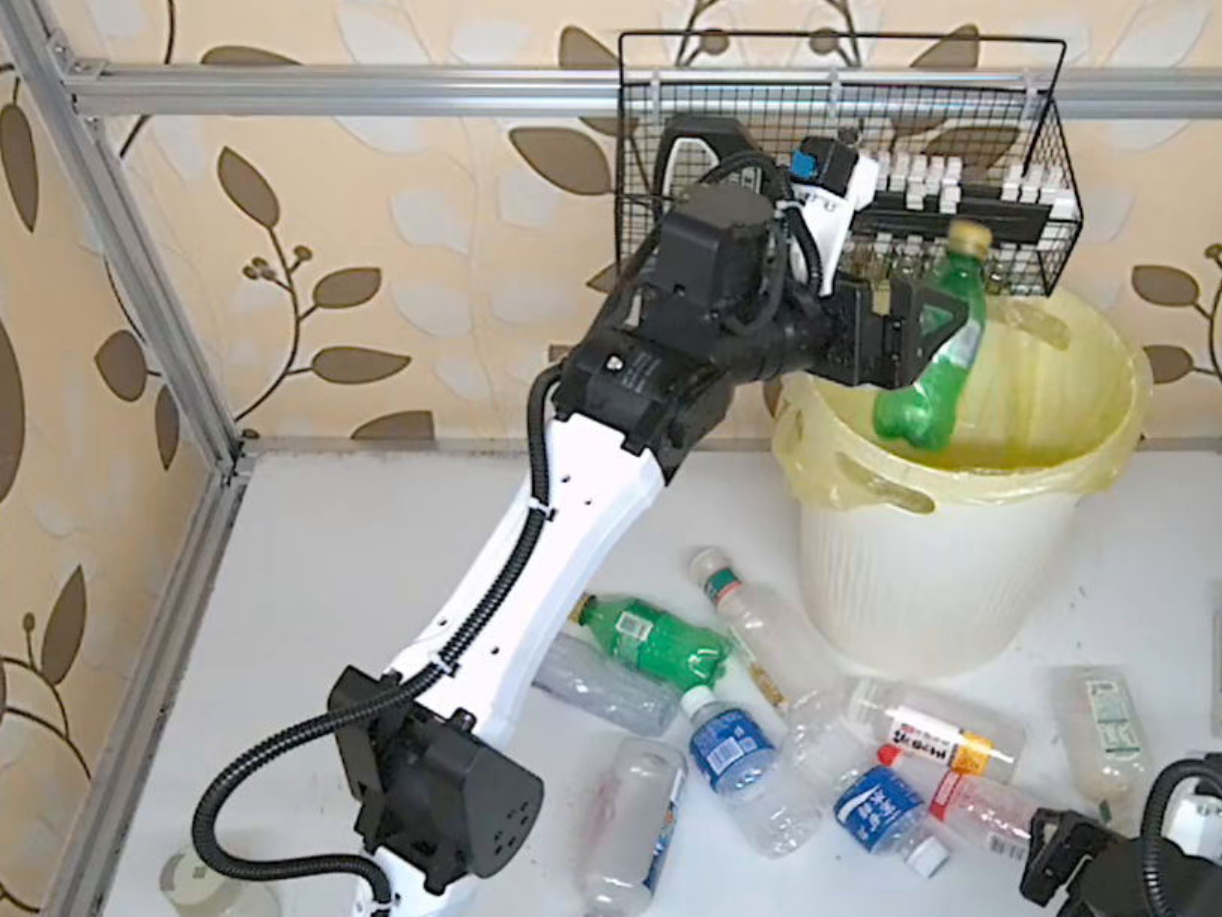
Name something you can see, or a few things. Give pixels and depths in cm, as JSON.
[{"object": "white ribbed waste bin", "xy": [940, 579], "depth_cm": 91.6}, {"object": "clear bottle green red neck", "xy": [767, 639], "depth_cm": 102.6}]
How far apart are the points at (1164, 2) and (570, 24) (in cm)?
47.8
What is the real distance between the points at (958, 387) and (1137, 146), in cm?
36.1
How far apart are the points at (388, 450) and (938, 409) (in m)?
0.656
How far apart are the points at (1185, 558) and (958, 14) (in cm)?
57.5
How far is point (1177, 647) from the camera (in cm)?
106.0
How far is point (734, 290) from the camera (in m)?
0.634
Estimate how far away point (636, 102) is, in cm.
92.3
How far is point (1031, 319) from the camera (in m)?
0.955
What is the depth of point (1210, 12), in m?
0.893
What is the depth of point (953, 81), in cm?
91.0
